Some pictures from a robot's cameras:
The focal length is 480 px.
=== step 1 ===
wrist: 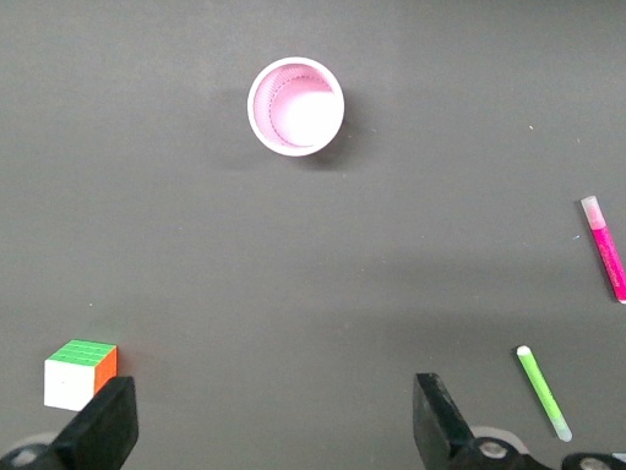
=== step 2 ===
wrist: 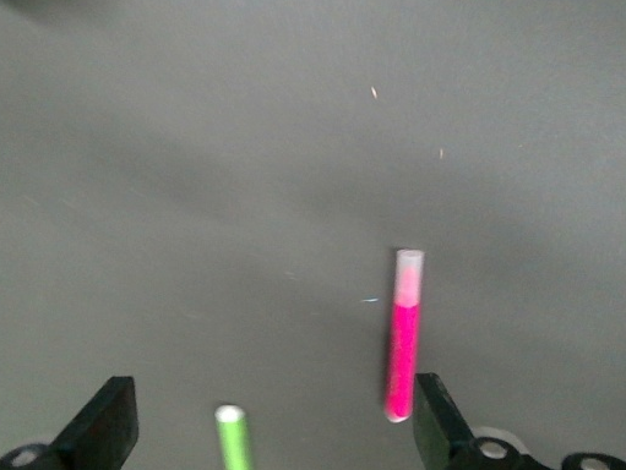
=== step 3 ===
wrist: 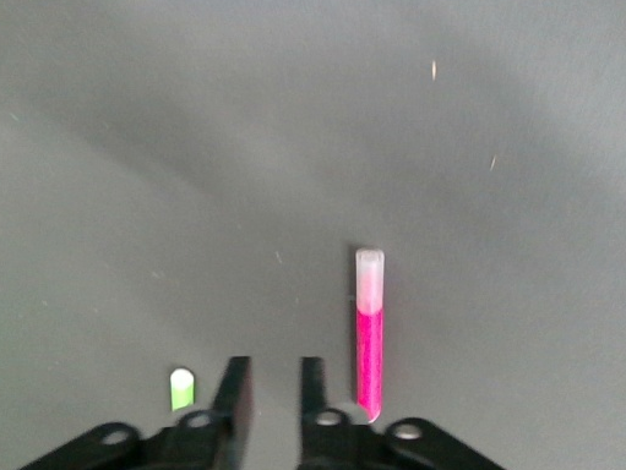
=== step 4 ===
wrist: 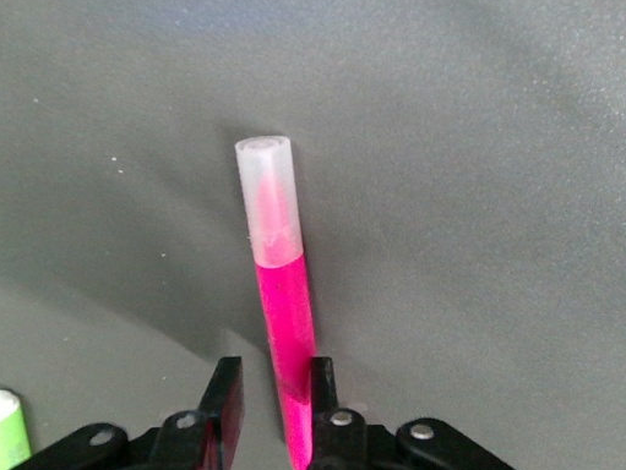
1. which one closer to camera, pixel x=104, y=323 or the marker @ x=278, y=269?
The marker @ x=278, y=269 is in front.
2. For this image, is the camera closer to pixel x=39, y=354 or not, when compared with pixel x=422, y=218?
no
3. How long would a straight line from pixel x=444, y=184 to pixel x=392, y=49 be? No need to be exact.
They're about 4 centimetres apart.
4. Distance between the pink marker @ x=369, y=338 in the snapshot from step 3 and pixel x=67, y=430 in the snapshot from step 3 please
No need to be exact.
Straight line: 28 centimetres.
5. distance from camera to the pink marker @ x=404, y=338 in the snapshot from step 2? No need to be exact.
32 centimetres.
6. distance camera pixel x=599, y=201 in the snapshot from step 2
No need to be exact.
The camera is 28 centimetres from pixel x=599, y=201 in the snapshot from step 2.
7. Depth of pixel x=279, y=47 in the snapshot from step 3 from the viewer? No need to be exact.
21 centimetres or so.
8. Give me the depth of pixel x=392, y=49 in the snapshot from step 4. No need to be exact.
12 centimetres or so.
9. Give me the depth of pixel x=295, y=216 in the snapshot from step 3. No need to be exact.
That's 26 centimetres.
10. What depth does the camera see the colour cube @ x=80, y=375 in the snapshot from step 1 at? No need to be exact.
About 55 centimetres from the camera.
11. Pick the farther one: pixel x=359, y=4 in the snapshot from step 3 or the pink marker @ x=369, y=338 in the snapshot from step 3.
That's the pink marker @ x=369, y=338 in the snapshot from step 3.
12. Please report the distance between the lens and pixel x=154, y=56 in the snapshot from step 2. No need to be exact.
Roughly 28 centimetres.
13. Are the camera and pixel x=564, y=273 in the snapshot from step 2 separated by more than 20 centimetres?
yes
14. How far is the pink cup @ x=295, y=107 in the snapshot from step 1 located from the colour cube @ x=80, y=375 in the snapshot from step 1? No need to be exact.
Around 40 centimetres, point to point.
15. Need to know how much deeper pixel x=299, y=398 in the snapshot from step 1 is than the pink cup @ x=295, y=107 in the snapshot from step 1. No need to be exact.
Approximately 8 centimetres.
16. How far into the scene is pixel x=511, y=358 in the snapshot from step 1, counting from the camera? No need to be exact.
Depth: 57 centimetres.
